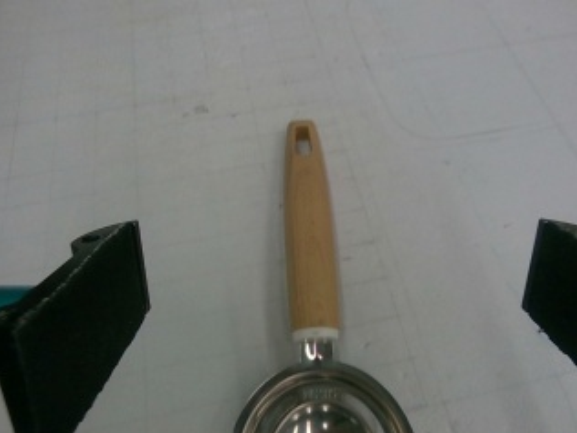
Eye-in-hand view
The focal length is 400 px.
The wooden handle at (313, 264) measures 2 cm across.
